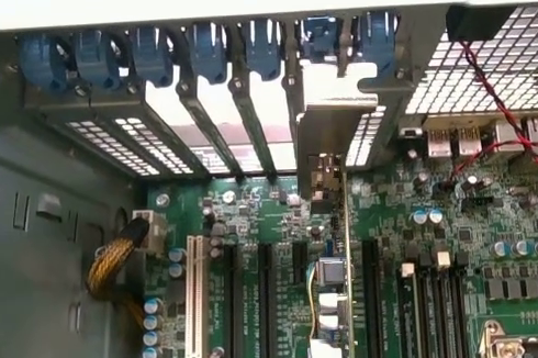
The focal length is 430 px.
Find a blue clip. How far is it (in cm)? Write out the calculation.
Location: (148, 41)
Edge pixels: (134, 60), (170, 53)
Apparent span = √((170 - 134)² + (60 - 53)²) = 37 px
Real span ≈ 1.3 cm
Distance = focal length · real span / apparent span = 430 · 1.3 / 37 = 15.1 cm
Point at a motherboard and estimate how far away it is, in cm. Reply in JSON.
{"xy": [497, 277], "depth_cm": 25.1}
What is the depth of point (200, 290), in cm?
24.6
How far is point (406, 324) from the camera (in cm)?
24.7
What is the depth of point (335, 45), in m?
0.16
